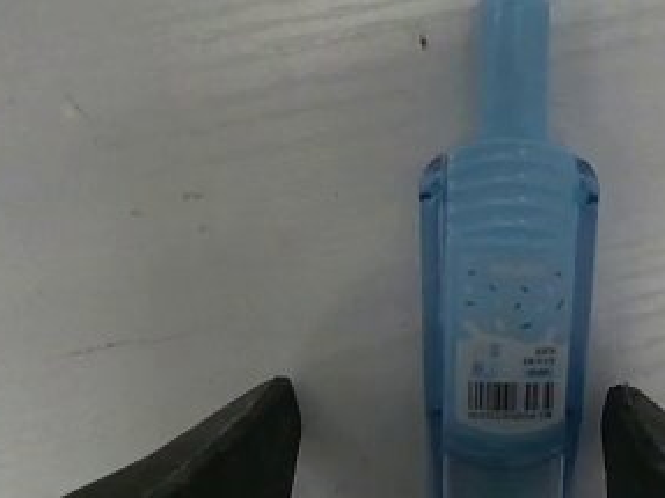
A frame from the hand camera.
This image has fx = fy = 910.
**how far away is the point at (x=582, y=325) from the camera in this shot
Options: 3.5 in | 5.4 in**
5.4 in

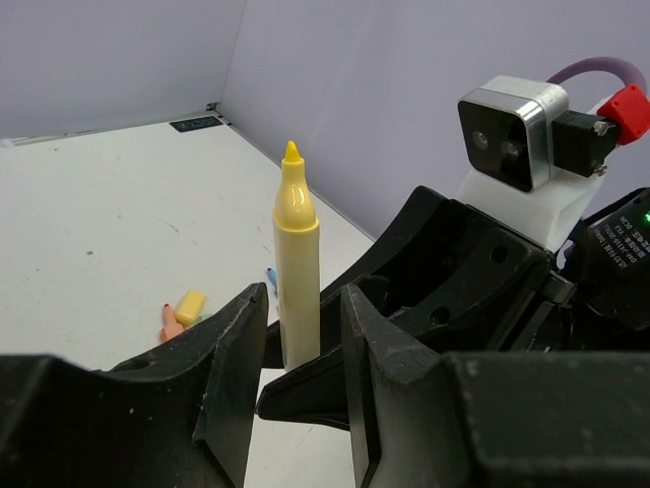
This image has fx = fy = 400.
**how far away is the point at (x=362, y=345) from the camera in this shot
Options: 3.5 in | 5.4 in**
3.5 in

